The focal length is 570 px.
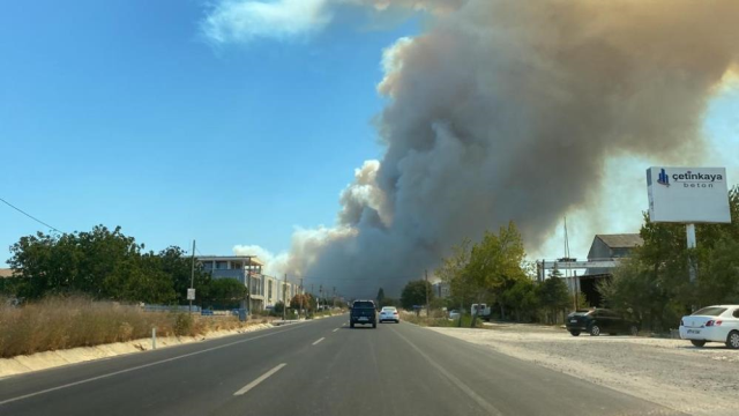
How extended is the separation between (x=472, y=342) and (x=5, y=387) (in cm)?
1944

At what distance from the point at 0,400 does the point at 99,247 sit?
128 ft

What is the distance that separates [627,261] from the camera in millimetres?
42656

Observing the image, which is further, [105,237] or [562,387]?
[105,237]

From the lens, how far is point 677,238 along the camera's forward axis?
3834 cm

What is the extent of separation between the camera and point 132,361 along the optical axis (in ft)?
58.1

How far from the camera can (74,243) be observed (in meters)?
45.8

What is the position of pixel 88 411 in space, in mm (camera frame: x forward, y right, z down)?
(8523, -4213, 3054)

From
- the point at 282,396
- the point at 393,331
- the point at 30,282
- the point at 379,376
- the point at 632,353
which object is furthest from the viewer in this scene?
the point at 30,282

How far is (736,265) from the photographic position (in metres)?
29.6

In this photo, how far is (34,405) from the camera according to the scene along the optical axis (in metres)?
9.34

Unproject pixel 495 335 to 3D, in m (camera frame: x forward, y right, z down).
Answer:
(35.06, 7.79, 7.86)

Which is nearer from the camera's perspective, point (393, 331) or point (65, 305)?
point (65, 305)

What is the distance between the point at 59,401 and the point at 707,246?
39770 millimetres

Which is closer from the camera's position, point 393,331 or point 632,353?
point 632,353

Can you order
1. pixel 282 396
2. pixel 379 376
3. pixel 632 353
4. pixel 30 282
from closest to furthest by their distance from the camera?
1. pixel 282 396
2. pixel 379 376
3. pixel 632 353
4. pixel 30 282

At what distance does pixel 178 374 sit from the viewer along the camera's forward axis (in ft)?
42.8

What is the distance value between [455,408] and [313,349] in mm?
12099

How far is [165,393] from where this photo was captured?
1018 centimetres

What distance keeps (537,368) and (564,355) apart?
5.24 metres

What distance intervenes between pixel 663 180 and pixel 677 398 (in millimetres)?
31676

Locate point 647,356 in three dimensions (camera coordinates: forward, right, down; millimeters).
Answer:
(18578, 9069, 4846)

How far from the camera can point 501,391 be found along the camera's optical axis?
10297 millimetres
